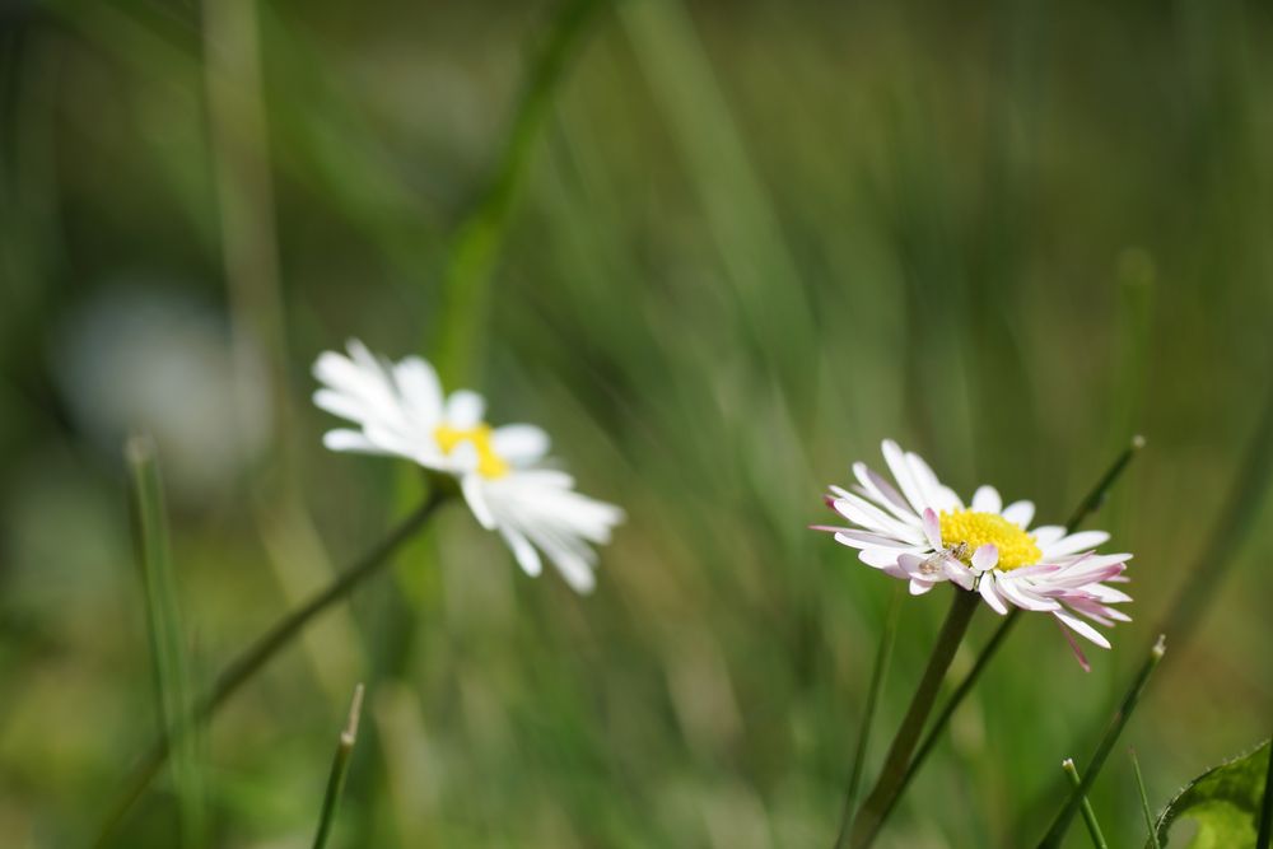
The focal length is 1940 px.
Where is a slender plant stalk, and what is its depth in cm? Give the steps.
Pixel: (1007, 626)
Edges: (881, 821), (1137, 435)
Size in pixels = √((1137 − 881)² + (821 − 435)²) = 463 px
Actual size ≈ 2.8 cm
Distance from the camera = focal length × actual size / size in pixels = 1940 × 2.8 / 463 = 11.7 cm
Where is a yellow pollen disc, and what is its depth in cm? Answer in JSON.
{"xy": [989, 533], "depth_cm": 11.7}
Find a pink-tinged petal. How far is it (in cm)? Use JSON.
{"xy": [867, 540], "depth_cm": 11.4}
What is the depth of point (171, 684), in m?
0.134
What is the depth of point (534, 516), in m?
0.152
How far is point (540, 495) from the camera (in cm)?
15.4
